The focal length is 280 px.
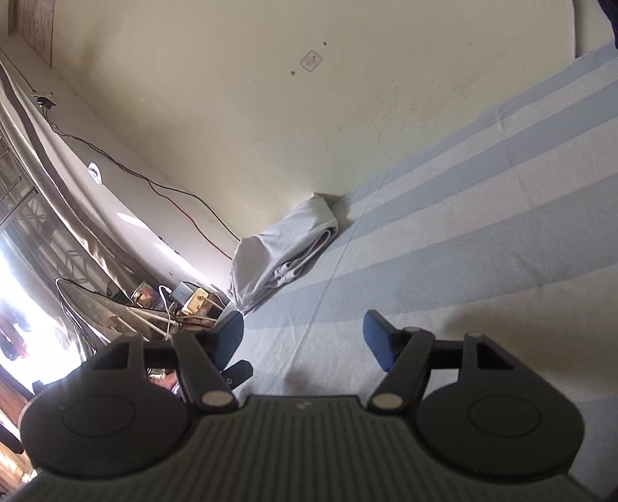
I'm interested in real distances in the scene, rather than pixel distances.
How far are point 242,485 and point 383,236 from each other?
267mm

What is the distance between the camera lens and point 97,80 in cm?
53.8

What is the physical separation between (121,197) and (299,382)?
0.711 m

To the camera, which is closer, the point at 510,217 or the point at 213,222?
the point at 510,217

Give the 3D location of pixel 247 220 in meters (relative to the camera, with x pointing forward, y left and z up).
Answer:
(0.712, 0.138, 0.074)

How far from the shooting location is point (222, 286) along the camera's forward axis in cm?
76.7

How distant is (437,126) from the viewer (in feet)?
1.116

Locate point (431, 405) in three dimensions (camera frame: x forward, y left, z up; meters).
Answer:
(0.052, -0.028, -0.034)

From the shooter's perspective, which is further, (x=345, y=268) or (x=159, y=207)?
(x=159, y=207)

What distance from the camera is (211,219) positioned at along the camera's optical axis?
2.553 ft

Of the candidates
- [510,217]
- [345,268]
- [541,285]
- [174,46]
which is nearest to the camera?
[541,285]

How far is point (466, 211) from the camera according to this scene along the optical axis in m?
0.194

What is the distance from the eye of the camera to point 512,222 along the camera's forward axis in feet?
0.472

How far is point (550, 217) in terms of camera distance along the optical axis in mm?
118

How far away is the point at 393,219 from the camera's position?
0.952 feet

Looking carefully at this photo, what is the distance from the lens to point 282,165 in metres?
0.536

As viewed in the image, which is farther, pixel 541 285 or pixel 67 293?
pixel 67 293

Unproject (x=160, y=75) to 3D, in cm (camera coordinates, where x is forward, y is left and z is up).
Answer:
(47.6, 30.2, 37.0)

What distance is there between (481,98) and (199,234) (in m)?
0.724

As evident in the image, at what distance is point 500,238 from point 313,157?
0.394 m

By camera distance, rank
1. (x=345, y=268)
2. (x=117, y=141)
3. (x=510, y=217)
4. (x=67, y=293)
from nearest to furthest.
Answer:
(x=510, y=217), (x=345, y=268), (x=67, y=293), (x=117, y=141)

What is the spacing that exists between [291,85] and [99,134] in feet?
2.094

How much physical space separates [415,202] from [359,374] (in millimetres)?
183
